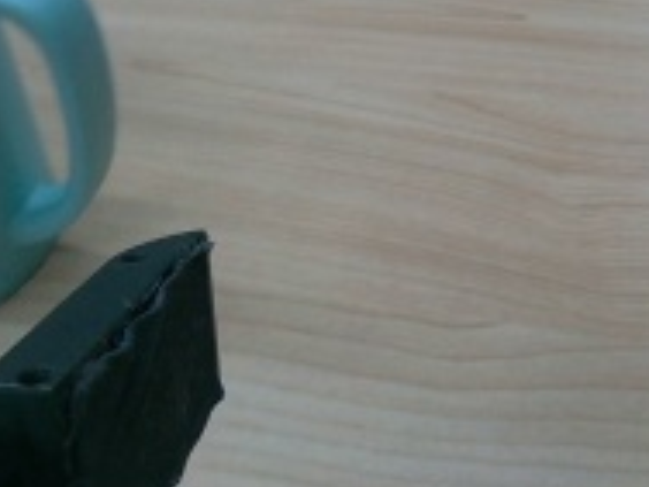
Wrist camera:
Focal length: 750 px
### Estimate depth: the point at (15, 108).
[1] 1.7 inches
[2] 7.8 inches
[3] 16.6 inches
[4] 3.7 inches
2

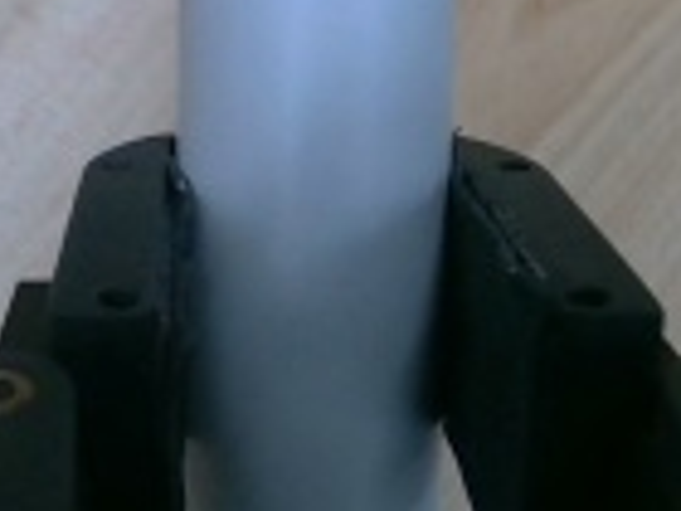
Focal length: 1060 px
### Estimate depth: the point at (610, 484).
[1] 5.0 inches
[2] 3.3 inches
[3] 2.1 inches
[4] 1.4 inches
2

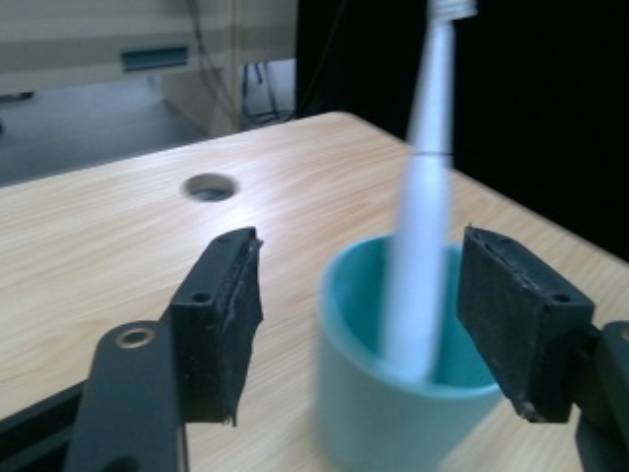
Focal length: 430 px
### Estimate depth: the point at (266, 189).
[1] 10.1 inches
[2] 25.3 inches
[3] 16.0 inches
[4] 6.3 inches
3

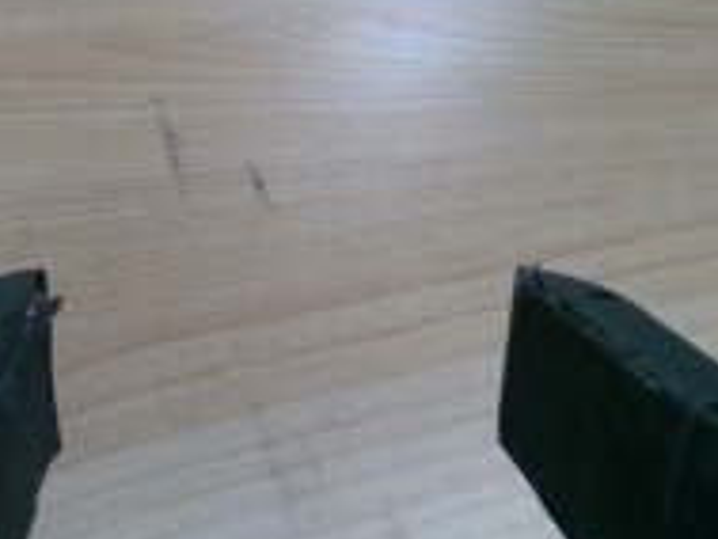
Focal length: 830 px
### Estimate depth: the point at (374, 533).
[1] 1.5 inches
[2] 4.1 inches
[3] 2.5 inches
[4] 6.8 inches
4

